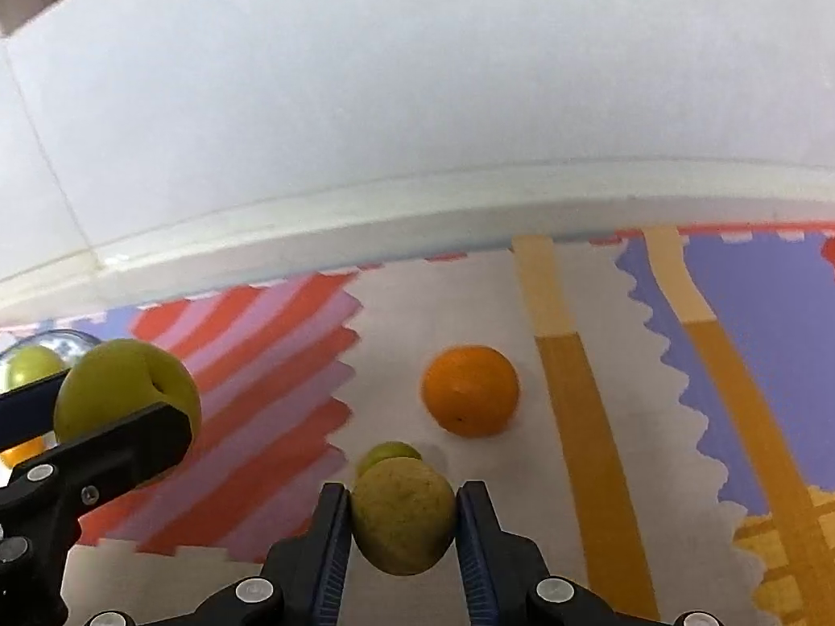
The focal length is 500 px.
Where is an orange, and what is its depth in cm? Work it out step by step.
Location: (470, 389)
Edge pixels: (419, 391), (521, 391)
Span in pixels = 521 − 419 = 102 px
Actual span ≈ 4.3 cm
Depth = focal length × actual span / span in pixels = 500 × 4.3 / 102 = 21.1 cm
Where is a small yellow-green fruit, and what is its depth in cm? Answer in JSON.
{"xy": [405, 516], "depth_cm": 10.9}
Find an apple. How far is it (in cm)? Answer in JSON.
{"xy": [124, 393], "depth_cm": 12.8}
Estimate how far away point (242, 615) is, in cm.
7.1
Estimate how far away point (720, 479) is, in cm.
17.8
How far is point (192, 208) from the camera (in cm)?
30.7
